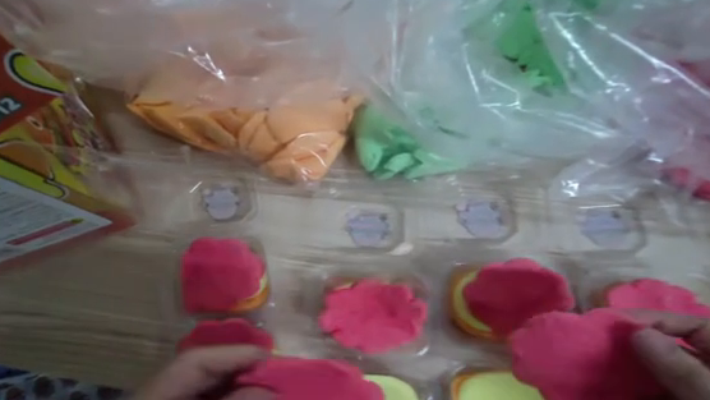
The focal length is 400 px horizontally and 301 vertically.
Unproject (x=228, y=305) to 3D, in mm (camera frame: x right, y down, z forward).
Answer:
(-90, 98, 264)

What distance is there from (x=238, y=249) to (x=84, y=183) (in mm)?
117

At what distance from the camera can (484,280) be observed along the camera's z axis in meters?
0.265

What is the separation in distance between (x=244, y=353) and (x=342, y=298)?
0.119 meters

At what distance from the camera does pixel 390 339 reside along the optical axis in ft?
0.811

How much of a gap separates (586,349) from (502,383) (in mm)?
83

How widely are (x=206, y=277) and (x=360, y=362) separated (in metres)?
0.131

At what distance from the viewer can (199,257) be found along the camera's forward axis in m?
0.272

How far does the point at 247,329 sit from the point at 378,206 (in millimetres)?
158

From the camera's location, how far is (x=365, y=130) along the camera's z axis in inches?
12.64

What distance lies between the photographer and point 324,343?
0.827 ft

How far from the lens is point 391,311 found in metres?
0.253

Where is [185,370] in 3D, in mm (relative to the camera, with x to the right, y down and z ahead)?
(-66, 88, 139)

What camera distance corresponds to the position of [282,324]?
0.882 feet

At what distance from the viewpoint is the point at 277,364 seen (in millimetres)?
141

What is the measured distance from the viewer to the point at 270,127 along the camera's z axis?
0.309 m

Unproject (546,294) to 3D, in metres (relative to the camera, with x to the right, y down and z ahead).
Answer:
(0.122, 0.082, 0.262)

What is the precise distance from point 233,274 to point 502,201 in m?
0.218
